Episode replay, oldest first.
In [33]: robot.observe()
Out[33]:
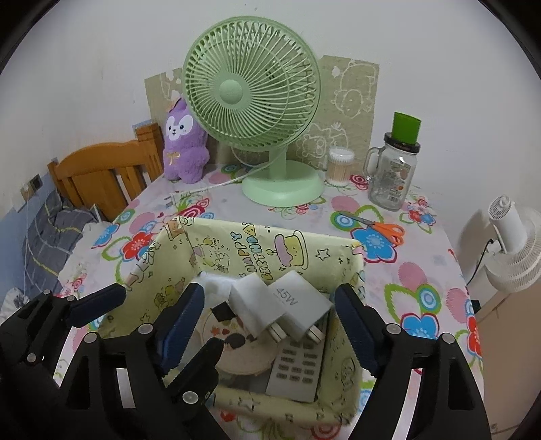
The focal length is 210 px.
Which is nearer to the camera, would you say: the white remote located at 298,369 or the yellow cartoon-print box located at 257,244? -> the white remote
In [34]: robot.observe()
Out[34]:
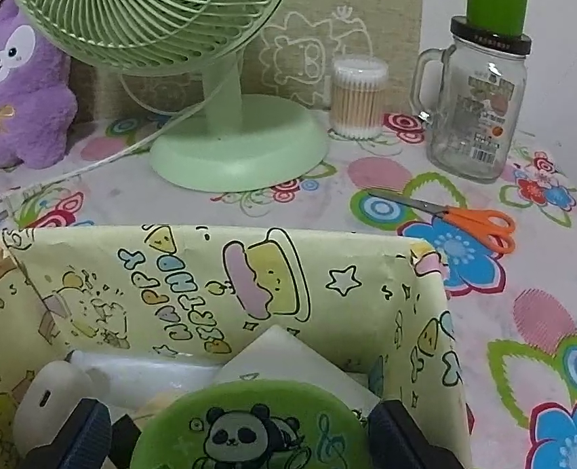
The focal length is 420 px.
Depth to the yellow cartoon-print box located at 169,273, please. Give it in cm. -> 16.4 cm
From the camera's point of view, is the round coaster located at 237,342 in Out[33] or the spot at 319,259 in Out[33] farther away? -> the spot at 319,259 in Out[33]
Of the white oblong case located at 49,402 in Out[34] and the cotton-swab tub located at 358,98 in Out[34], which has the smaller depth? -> the white oblong case
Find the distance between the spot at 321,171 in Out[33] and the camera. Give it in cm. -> 47.3 cm
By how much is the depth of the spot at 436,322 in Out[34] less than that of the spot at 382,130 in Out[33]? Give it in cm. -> 26.5 cm
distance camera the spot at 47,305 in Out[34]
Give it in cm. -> 18.5 cm
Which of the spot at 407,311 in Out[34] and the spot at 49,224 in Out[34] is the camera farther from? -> the spot at 49,224 in Out[34]
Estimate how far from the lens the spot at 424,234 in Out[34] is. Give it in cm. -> 30.3 cm
